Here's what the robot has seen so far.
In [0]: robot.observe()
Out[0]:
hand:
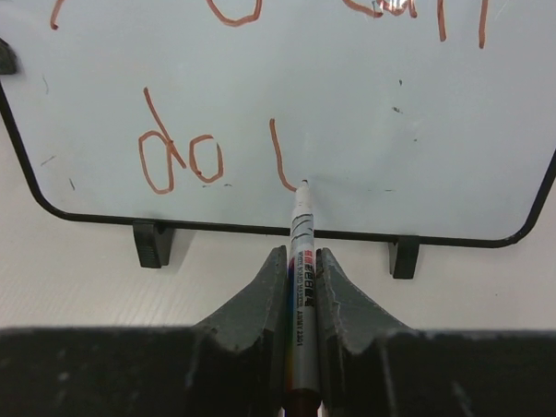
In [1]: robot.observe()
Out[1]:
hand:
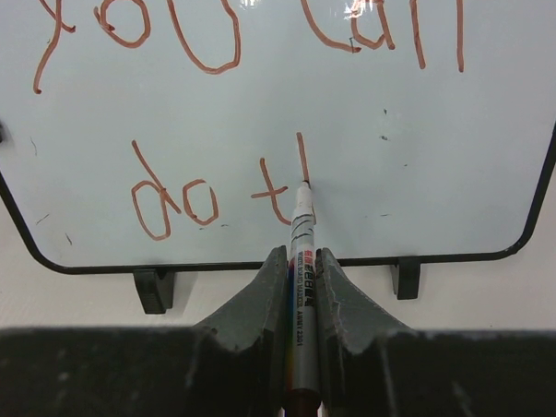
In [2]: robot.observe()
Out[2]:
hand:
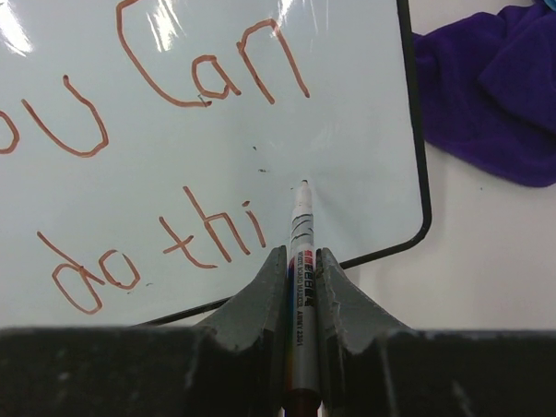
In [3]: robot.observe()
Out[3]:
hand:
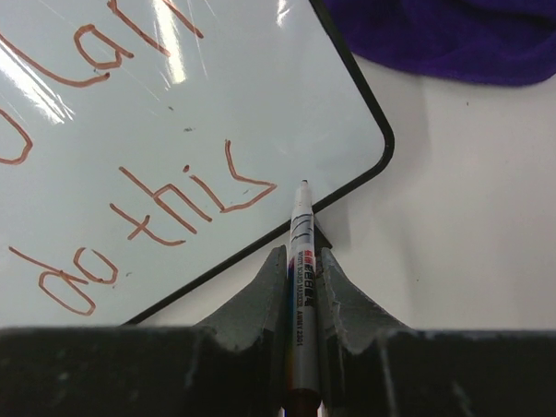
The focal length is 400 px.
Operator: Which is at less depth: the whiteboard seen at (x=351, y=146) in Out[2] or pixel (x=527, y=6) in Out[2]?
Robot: the whiteboard seen at (x=351, y=146) in Out[2]
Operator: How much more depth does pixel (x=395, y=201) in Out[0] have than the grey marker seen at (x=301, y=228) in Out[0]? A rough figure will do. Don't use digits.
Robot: fifty-nine millimetres
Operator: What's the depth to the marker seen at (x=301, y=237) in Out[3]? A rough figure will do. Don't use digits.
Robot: one hundred fifty-nine millimetres
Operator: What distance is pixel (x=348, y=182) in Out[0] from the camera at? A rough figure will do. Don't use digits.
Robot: two hundred twenty-four millimetres
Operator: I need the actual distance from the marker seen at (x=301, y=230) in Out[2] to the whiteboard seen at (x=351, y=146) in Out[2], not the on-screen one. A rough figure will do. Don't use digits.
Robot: sixty millimetres
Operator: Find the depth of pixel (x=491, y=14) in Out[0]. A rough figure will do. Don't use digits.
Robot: one hundred seventy-one millimetres
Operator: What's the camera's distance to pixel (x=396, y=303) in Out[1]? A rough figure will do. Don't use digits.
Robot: two hundred sixty millimetres
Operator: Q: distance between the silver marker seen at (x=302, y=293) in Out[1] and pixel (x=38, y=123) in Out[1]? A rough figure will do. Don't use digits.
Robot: one hundred seventy millimetres
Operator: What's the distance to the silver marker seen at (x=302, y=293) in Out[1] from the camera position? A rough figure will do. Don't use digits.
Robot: one hundred sixteen millimetres
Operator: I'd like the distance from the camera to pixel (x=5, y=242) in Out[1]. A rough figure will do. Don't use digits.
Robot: two hundred eighty-eight millimetres
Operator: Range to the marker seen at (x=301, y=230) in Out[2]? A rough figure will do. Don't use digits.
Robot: one hundred sixty-eight millimetres
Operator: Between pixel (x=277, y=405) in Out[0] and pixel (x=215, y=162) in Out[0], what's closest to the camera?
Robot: pixel (x=277, y=405) in Out[0]
